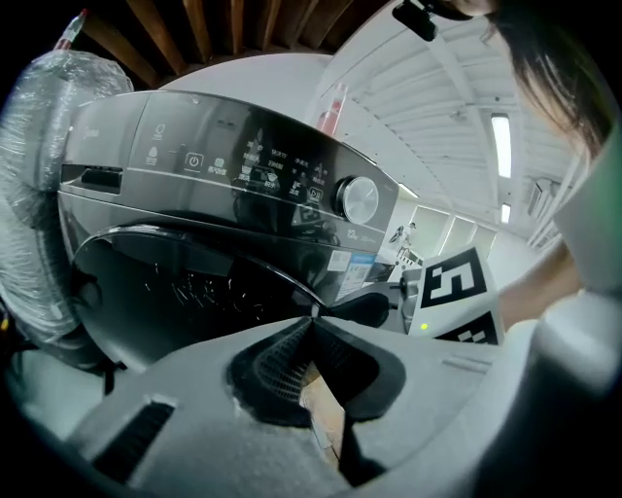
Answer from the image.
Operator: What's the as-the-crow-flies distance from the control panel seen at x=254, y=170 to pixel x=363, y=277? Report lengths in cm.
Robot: The segment joining the control panel seen at x=254, y=170 and pixel x=363, y=277 has a length of 25.7cm.
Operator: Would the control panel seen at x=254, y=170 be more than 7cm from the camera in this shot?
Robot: yes
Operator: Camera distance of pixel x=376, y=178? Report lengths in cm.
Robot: The depth at pixel x=376, y=178 is 20.5cm.
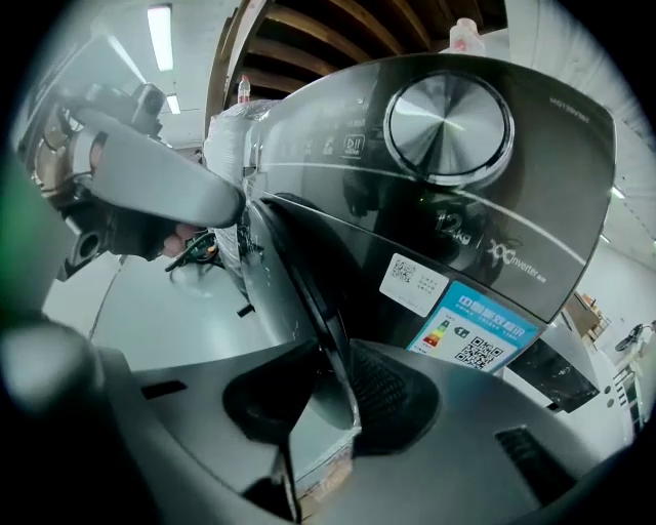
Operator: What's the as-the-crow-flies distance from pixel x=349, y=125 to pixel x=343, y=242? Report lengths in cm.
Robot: The segment joining pixel x=349, y=125 and pixel x=343, y=242 has a length of 9.4cm.
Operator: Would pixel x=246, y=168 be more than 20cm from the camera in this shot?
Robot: yes
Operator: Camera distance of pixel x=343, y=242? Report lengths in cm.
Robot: The depth at pixel x=343, y=242 is 13.1cm.
